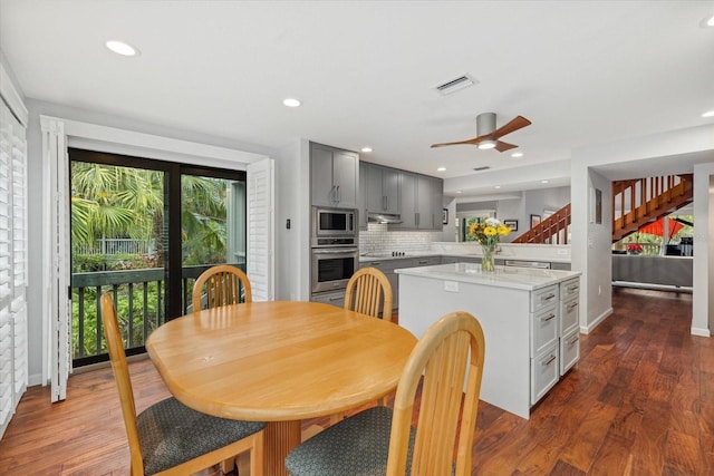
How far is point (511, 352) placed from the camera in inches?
91.1

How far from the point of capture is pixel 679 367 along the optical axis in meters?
3.03

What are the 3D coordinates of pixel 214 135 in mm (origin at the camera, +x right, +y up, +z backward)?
(-1579, 1139, -3664)

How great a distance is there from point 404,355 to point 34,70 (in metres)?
2.97

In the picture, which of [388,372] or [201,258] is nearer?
[388,372]

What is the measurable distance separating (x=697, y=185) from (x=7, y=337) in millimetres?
6722

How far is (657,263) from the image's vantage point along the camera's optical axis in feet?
21.8

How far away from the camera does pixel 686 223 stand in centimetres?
888

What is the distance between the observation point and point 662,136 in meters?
3.59

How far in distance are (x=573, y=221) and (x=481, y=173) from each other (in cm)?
198

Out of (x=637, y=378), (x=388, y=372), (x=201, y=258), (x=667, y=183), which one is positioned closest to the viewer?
(x=388, y=372)

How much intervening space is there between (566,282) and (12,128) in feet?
13.7

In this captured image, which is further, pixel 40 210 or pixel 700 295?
pixel 700 295

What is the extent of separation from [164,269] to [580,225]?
496 centimetres

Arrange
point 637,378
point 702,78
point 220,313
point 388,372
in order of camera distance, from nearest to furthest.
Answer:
point 388,372 → point 220,313 → point 702,78 → point 637,378

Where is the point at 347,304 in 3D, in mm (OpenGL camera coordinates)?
(-63, -446, -2199)

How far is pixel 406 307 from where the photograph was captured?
3.01 meters

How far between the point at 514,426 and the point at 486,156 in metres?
3.63

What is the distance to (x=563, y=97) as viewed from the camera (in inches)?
105

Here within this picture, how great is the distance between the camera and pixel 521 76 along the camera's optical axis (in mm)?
2307

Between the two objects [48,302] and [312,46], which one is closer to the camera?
[312,46]

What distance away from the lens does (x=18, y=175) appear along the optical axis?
232 cm

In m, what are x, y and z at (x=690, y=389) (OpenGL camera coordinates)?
(2.63, -1.20, -2.61)
